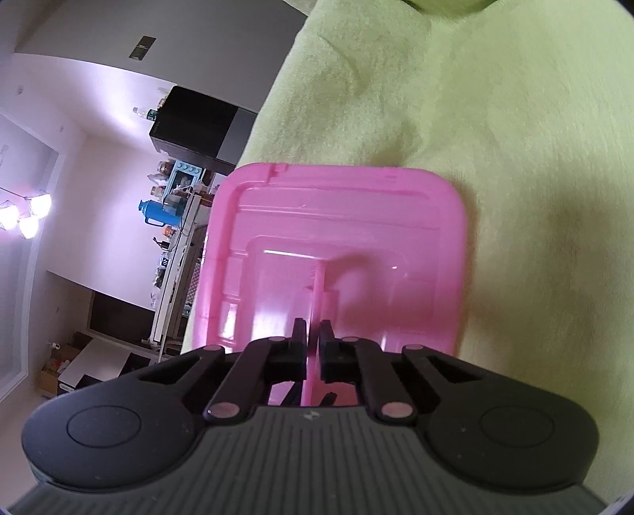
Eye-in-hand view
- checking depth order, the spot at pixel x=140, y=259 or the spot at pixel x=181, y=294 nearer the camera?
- The spot at pixel x=181, y=294 is closer.
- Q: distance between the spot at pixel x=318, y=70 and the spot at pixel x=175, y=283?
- They're about 1.345m apart.
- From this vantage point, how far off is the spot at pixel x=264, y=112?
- Approximately 0.248m.
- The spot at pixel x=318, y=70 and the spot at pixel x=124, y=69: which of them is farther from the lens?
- It's the spot at pixel x=124, y=69.
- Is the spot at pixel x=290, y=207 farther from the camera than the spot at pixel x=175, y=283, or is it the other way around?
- My answer is the spot at pixel x=175, y=283.
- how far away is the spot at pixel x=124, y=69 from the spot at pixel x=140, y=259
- Around 2.196m.
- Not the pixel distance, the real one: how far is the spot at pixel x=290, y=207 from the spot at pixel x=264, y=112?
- Somewhere around 0.120m.
